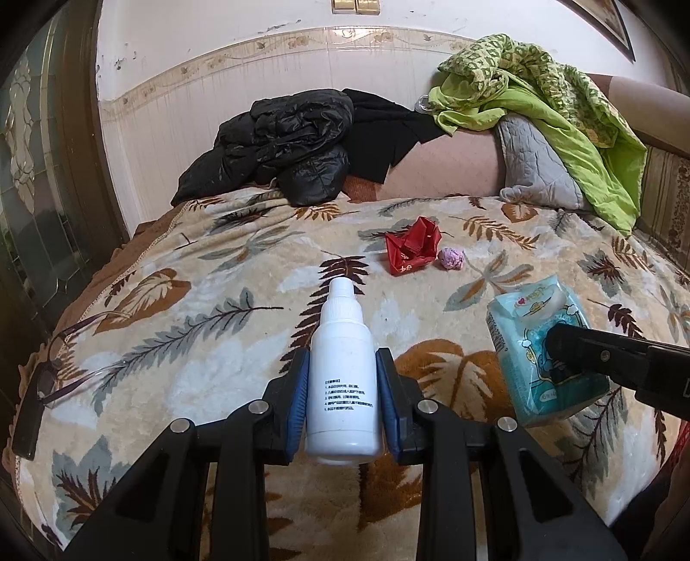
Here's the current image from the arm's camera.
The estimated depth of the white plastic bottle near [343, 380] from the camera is 9.4cm.
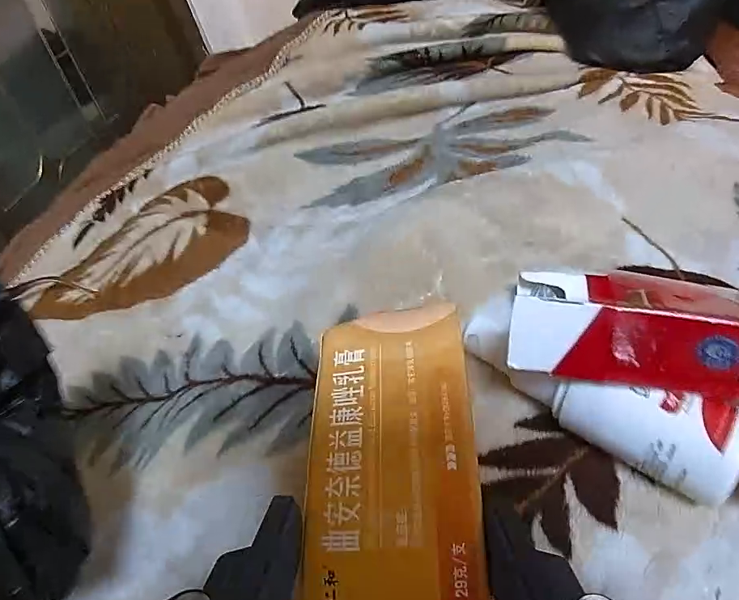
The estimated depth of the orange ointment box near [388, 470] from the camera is 12.1cm.
